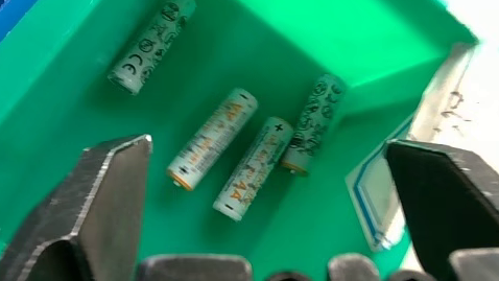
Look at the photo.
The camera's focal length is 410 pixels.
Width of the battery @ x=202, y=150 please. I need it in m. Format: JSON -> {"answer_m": 0.016}
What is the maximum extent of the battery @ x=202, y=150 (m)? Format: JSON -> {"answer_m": 0.062}
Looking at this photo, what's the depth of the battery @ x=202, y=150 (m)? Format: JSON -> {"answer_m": 0.212}
